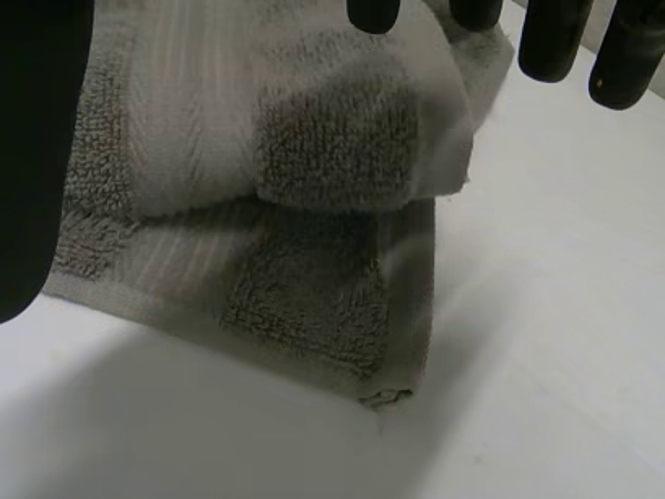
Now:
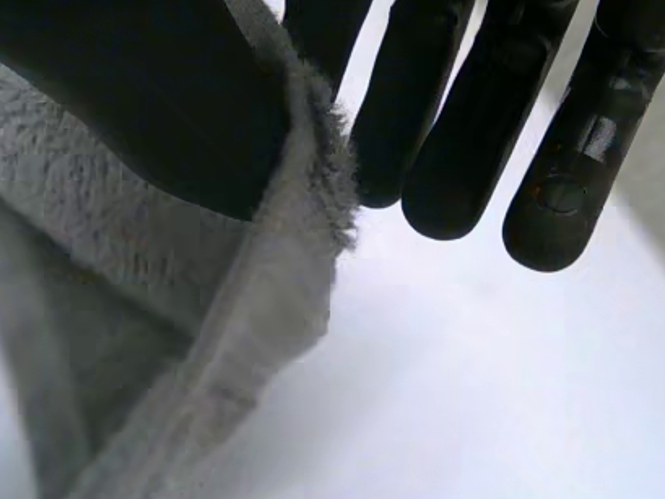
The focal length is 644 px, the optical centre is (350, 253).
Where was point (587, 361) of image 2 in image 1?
[622, 164]
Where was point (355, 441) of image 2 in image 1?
[441, 257]
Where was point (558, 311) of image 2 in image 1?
[572, 127]
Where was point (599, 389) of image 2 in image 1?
[645, 184]
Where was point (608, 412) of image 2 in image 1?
out of view
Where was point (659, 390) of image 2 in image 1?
out of view
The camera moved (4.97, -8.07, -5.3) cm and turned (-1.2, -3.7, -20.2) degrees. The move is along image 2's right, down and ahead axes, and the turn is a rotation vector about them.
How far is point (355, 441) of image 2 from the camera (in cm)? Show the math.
Same point in image 1: (441, 257)
Lens distortion: small
Without the rotation = (441, 257) rotated by (1.2, 3.7, 20.2) degrees = (478, 283)
Parallax in y = 283 - 441 = -158 px
Pixels from centre = 283 - 253 = 30 px
Depth = (focal length · move down - pixels from centre · move ahead) / parallax = (644 · (-8.07) - 30 · (-5.3)) / (-158) = (-5197.08 - (-159)) / (-158) = -5038.08 / (-158) = 31.9 cm
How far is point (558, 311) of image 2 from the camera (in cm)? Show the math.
Same point in image 1: (572, 127)
Lens distortion: small
Without the rotation = (572, 127) rotated by (1.2, 3.7, 20.2) degrees = (653, 204)
Parallax in y = 204 - 311 = -107 px
Pixels from centre = 204 - 253 = -49 px
Depth = (focal length · move down - pixels from centre · move ahead) / parallax = (644 · (-8.07) - (-49) · (-5.3)) / (-107) = (-5197.08 - 259.7) / (-107) = -5456.78 / (-107) = 51.0 cm
